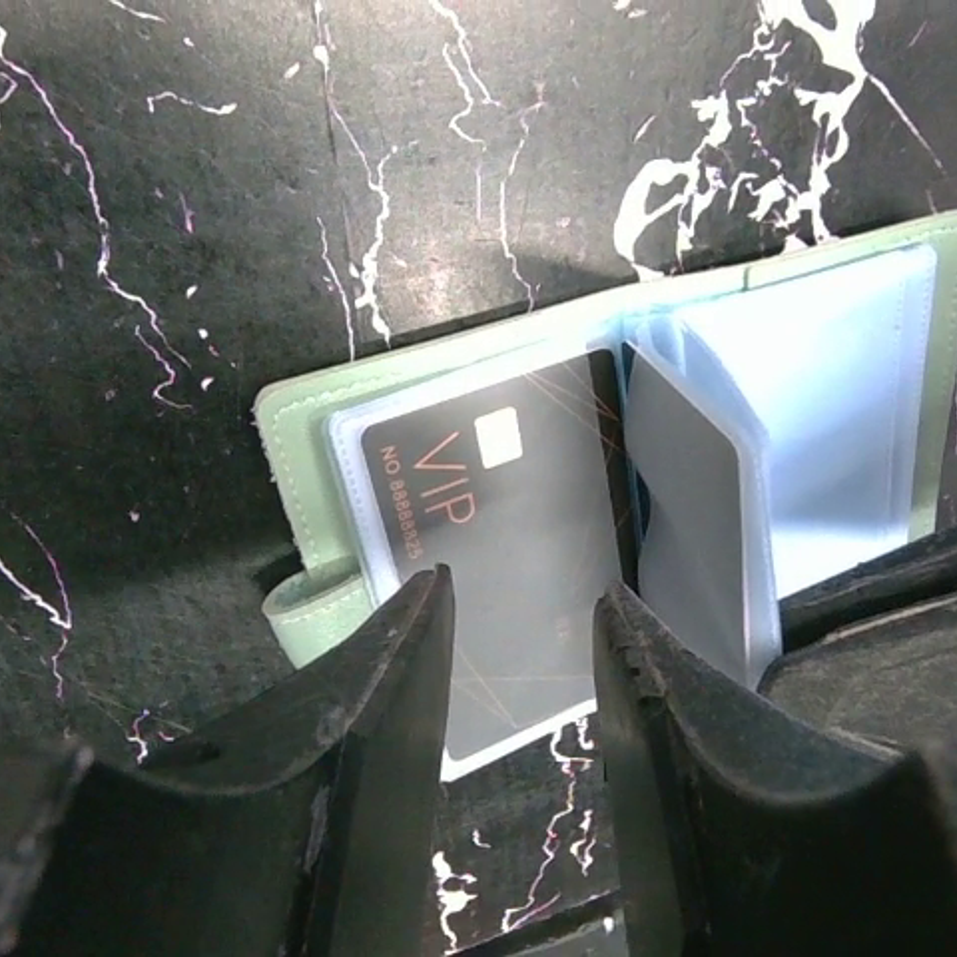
The card holder at (790, 349), left or right of the fingertips, and how much? (Unit: cm) Round it. Format: JSON Positive means right.

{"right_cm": 6}

Is the dark VIP card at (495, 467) less than 2 cm from where the fingers end? Format: JSON

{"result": false}

